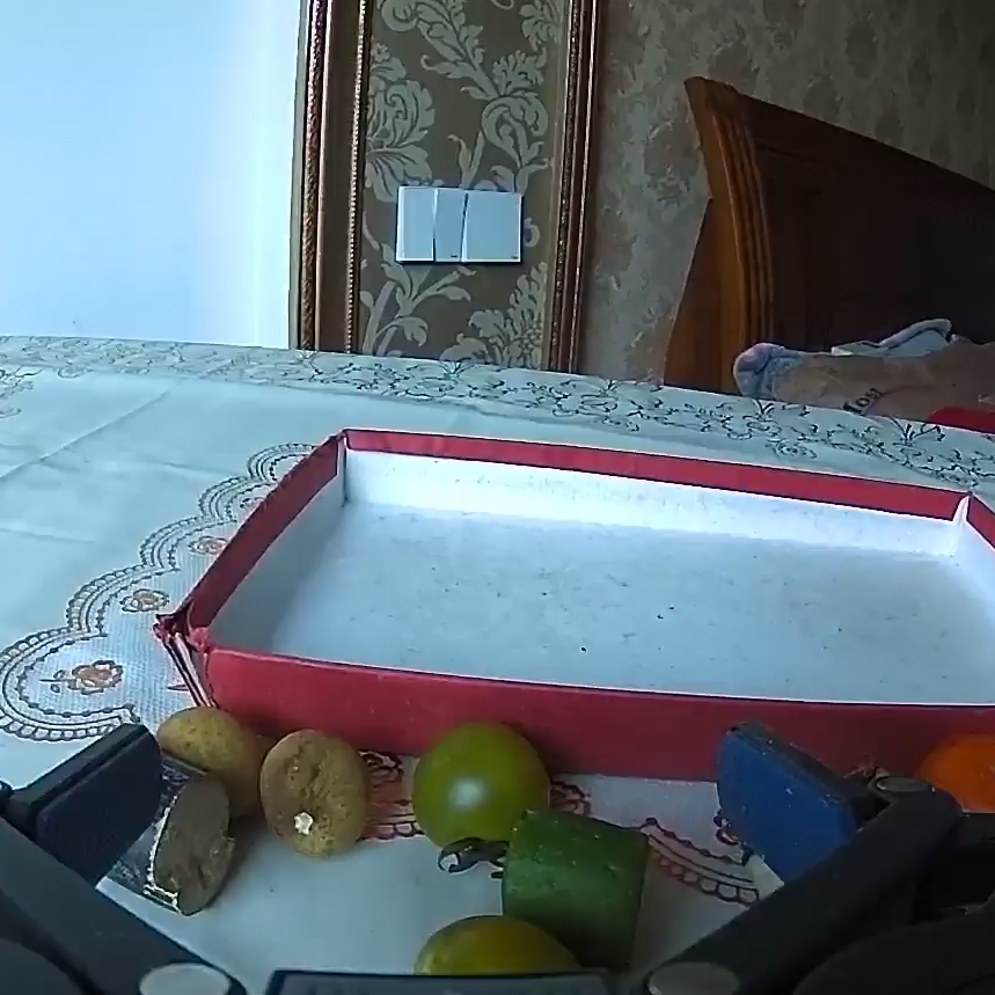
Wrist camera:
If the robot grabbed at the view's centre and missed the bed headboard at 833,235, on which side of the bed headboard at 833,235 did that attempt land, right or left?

Left.

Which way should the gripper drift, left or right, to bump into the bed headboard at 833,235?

Right.

